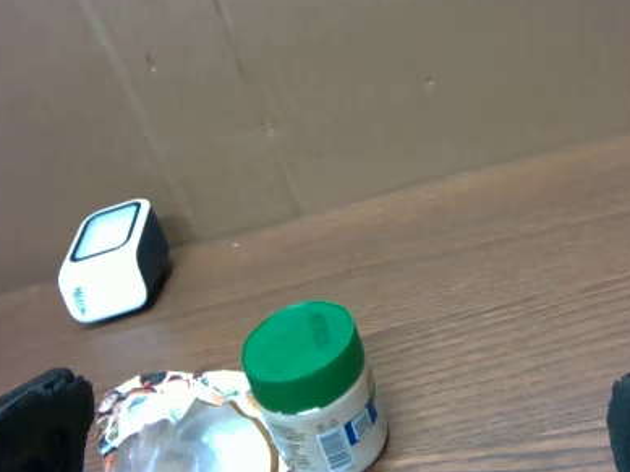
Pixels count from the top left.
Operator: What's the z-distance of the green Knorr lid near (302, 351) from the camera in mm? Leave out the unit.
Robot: 282
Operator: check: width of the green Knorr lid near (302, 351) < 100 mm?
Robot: Yes
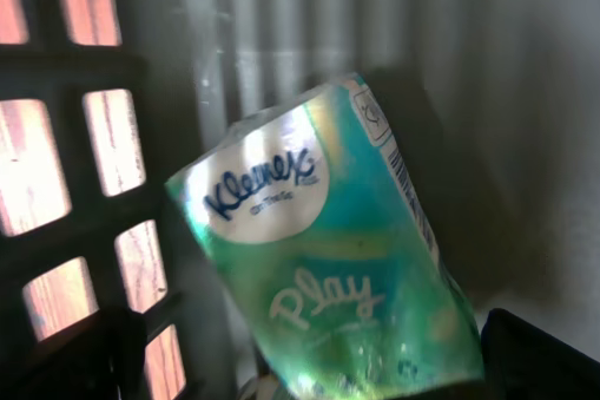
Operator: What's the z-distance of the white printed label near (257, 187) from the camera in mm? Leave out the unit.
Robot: 86
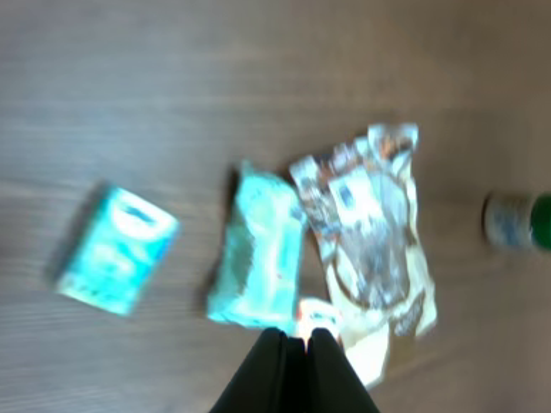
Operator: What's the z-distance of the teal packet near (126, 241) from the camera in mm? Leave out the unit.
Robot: 297
